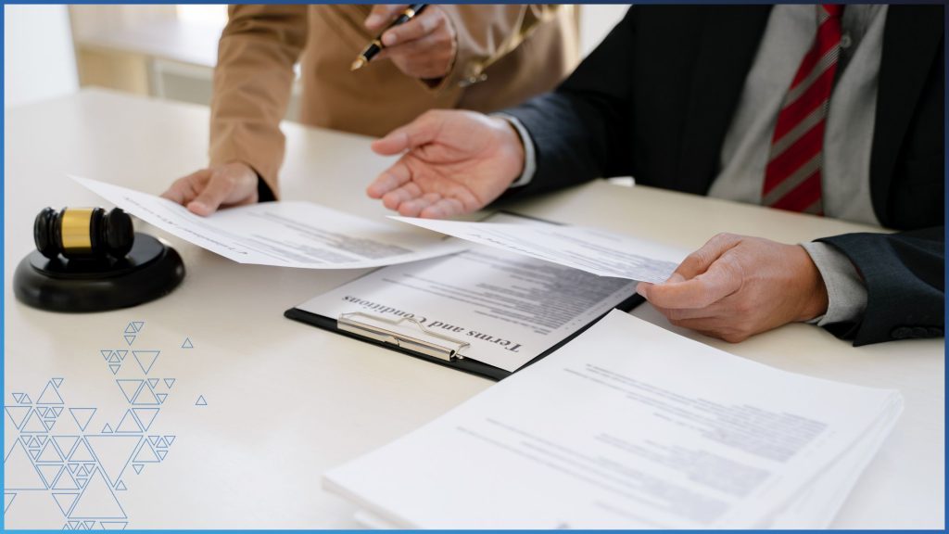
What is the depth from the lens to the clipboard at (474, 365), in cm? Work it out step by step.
Edge pixels: (285, 316), (642, 302)
Physical size across the view ≈ 34.5 cm
Apparent size = √((642 - 285)² + (316 - 302)²) = 357 px
Focal length ≈ 890 px
Depth = focal length · physical size / apparent size = 890 · 34.5 / 357 = 86.0 cm
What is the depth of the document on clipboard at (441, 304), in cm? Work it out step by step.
Edge pixels: (285, 315), (641, 299)
Physical size across the view ≈ 37.5 cm
Apparent size = √((641 - 285)² + (315 - 299)²) = 356 px
Depth = focal length · physical size / apparent size = 890 · 37.5 / 356 = 93.8 cm
